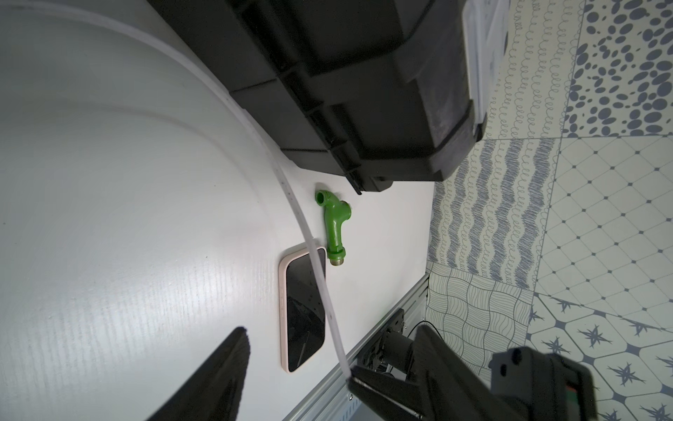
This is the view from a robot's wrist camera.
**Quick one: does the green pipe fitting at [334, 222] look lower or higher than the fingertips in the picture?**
In the picture, the green pipe fitting at [334, 222] appears higher than the fingertips.

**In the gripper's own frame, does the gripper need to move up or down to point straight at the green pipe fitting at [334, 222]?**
For pointing at the green pipe fitting at [334, 222], the required vertical shift in gripper coordinates is down.

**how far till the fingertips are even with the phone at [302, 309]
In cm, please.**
Estimated 15.3 cm.

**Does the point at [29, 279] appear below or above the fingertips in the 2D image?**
In the 2D image, the point at [29, 279] is above the fingertips.

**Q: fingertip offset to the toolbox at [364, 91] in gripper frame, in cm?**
1.7 cm to the right, 8.2 cm up and 7.7 cm forward in the gripper frame.

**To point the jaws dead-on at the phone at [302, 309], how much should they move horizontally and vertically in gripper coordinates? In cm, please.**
The in-plane displacement from the gripper axis to the phone at [302, 309] amounts to 4.0 cm to the left and 16.2 cm down.

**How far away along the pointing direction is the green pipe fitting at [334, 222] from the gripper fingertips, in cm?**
Approx. 21.2 cm.

